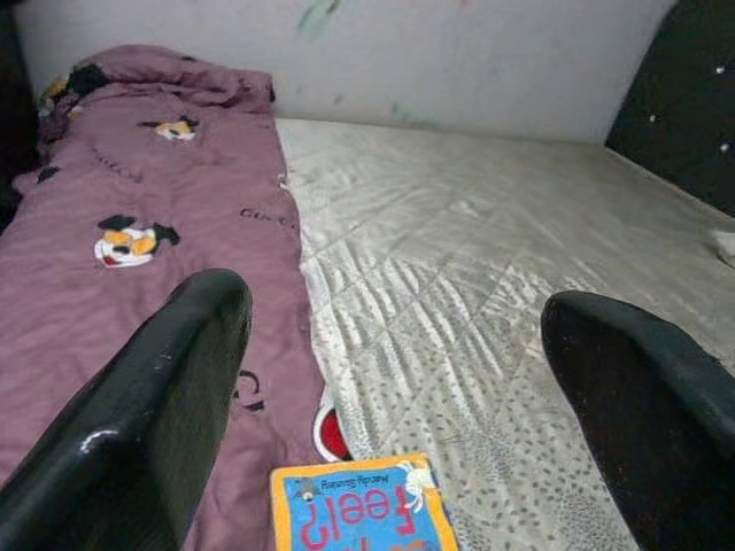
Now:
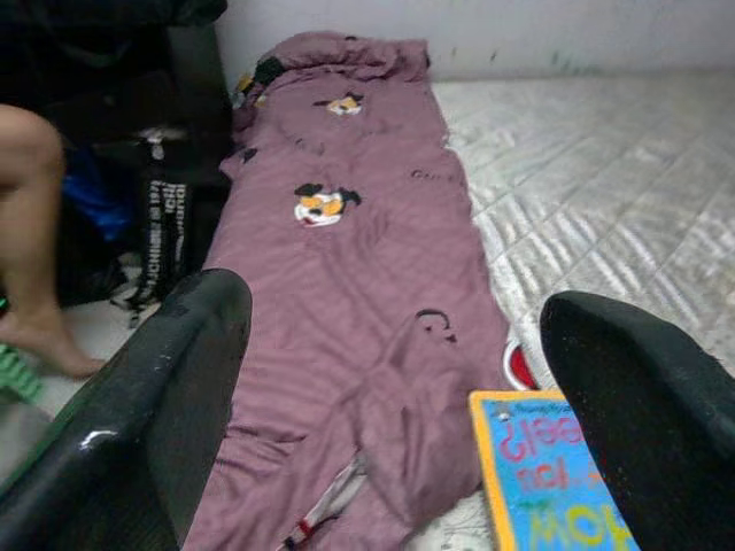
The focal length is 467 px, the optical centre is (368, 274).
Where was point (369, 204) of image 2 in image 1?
[187, 244]
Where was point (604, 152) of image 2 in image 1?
[433, 203]
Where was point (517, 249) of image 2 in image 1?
[343, 299]
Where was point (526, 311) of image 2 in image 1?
[346, 367]
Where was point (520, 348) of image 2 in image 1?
[335, 411]
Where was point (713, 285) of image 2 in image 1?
[515, 336]
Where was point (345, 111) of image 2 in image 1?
[175, 136]
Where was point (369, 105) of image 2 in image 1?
[204, 132]
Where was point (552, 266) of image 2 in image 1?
[376, 318]
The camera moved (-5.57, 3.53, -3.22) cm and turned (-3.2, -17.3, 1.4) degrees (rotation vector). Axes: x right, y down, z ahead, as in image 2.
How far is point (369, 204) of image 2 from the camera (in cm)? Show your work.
In image 1: (187, 244)
Lens distortion: small
Corrected for the turn = (187, 244) rotated by (3.2, 17.3, -1.4) degrees = (335, 223)
Shift in x = 335 - 369 = -34 px
Pixels from centre = 335 - 368 = -33 px
Depth = (focal length * move right - pixels from centre * move ahead) / shift = (467 * (-5.57) - (-33) * (-3.22)) / (-34) = (-2601.19 - 106.26) / (-34) = -2707.45 / (-34) = 79.6 cm
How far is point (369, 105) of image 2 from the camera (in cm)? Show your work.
In image 1: (204, 132)
Lens distortion: small
Corrected for the turn = (204, 132) rotated by (3.2, 17.3, -1.4) degrees = (346, 114)
Shift in x = 346 - 369 = -23 px
Pixels from centre = 346 - 368 = -22 px
Depth = (focal length * move right - pixels from centre * move ahead) / shift = (467 * (-5.57) - (-22) * (-3.22)) / (-23) = (-2601.19 - 70.84) / (-23) = -2672.03 / (-23) = 116.2 cm
